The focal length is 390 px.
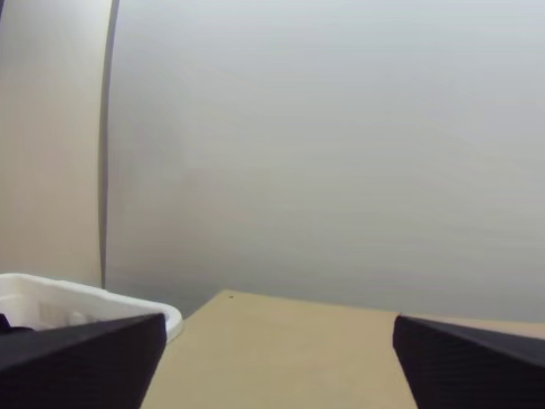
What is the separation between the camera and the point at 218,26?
69.5 centimetres

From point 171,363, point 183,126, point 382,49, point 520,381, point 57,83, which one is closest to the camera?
point 520,381

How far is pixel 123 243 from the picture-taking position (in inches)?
32.20

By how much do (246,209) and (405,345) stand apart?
63.0 centimetres

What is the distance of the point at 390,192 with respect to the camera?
639 mm

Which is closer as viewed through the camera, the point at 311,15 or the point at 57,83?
the point at 311,15

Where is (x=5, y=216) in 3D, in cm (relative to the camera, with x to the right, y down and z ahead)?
(-80.9, 2.3, 96.4)

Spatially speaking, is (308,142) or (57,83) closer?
(308,142)

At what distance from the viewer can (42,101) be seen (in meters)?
0.863

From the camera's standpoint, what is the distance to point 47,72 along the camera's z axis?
2.787 feet

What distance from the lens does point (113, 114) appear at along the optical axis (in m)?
0.789

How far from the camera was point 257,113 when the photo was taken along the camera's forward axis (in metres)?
0.693

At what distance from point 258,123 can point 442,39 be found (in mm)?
366

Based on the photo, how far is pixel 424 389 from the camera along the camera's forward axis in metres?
0.083

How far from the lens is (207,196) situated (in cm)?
74.0

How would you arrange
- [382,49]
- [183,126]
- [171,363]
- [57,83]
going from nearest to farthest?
[171,363]
[382,49]
[183,126]
[57,83]

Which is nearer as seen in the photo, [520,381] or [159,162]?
[520,381]

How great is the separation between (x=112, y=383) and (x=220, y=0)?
30.05 inches

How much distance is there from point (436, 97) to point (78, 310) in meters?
0.671

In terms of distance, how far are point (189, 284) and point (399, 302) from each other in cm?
41.9

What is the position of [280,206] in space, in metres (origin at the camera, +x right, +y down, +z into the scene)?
(0.015, 0.003, 0.699)

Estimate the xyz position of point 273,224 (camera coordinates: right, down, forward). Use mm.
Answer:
(1, 36, 707)

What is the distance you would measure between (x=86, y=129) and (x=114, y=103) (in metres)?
0.105
